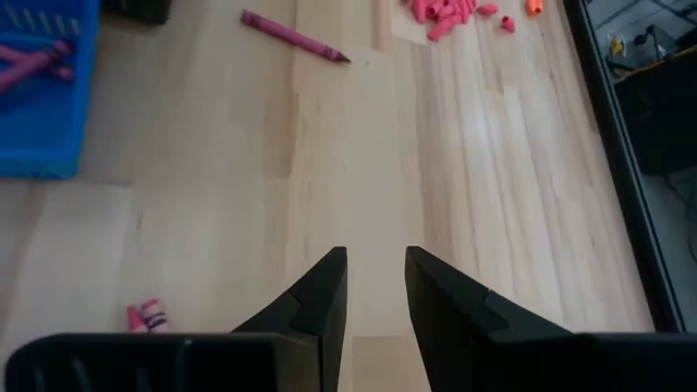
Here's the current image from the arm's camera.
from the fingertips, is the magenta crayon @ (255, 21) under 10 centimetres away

No.

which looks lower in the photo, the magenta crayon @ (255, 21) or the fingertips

The fingertips.

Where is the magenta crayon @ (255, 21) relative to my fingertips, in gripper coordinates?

Left: 8.2 centimetres, up: 8.8 centimetres and forward: 20.6 centimetres.

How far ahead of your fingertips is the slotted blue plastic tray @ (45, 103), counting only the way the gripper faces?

10.9 centimetres.

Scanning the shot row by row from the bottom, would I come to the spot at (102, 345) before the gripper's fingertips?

Yes.

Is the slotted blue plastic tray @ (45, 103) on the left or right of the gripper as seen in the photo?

Left.

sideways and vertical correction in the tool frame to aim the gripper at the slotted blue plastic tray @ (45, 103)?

Left: 18.3 centimetres and up: 3.5 centimetres.

